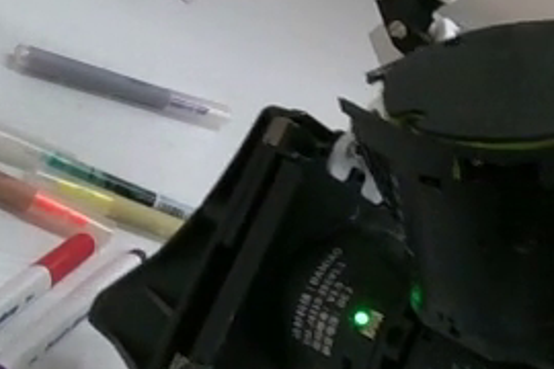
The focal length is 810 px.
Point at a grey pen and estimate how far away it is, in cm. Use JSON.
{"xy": [122, 87], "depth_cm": 41.8}
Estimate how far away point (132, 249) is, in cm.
38.7
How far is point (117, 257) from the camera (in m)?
0.38
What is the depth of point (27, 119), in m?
0.38
